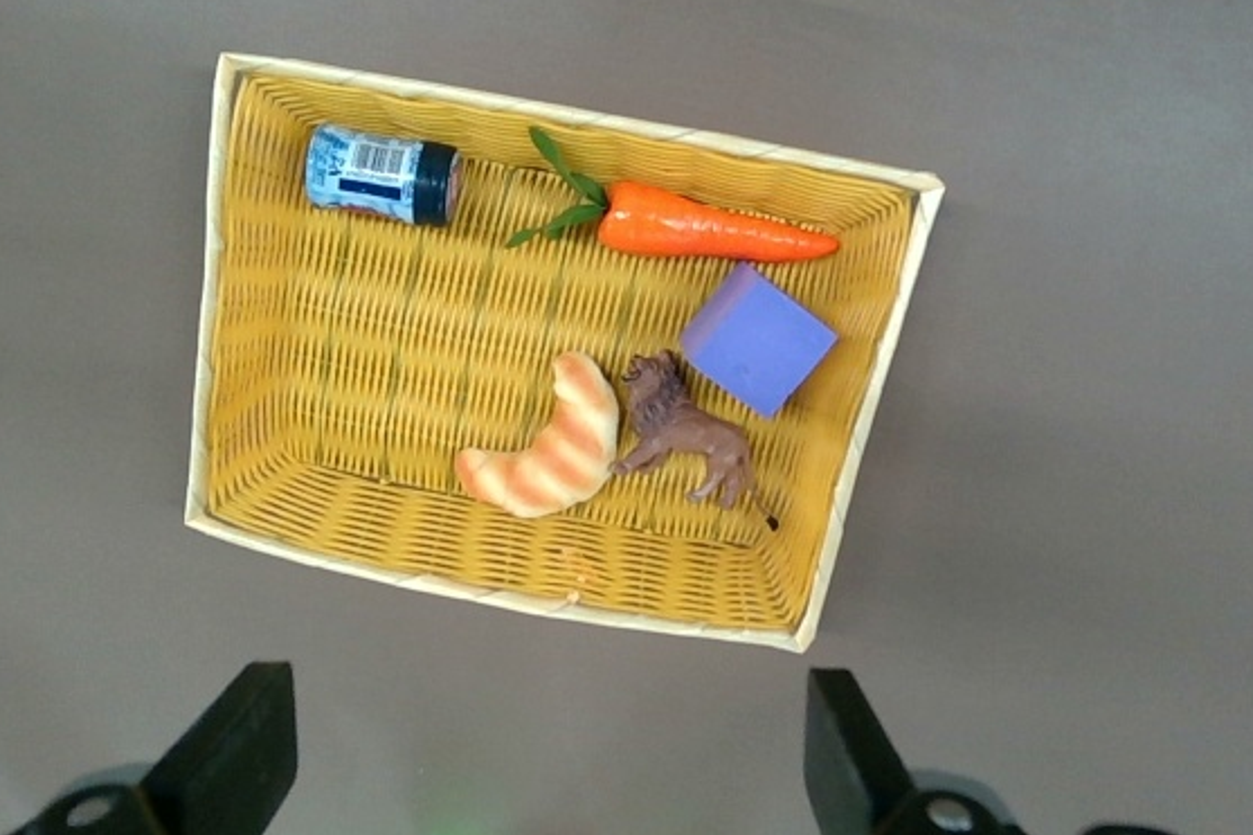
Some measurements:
Do you know how wide the basket is? Tell me briefly. -> 15.0 in, roughly.
What's the distance to the basket from the camera position? Tell me briefly. -> Around 21.8 in.
